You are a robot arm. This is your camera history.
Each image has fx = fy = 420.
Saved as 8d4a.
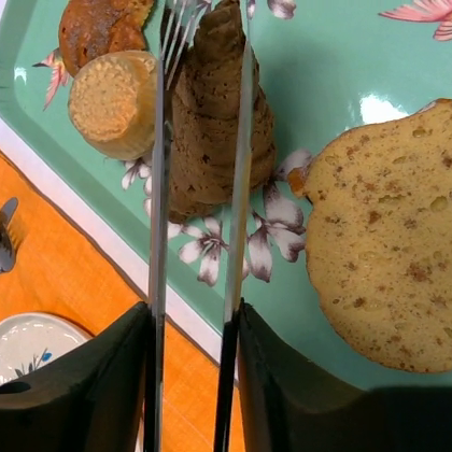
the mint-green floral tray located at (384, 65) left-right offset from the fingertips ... Right 3.5 in.
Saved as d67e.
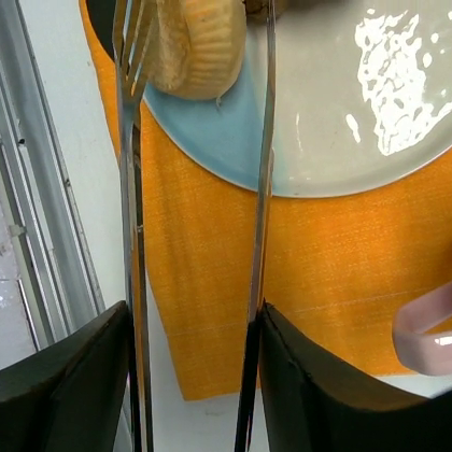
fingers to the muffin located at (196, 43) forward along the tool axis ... 4.4 in.
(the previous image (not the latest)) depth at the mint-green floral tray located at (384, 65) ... 7.9 in.
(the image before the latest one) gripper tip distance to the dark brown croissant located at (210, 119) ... 3.3 in.
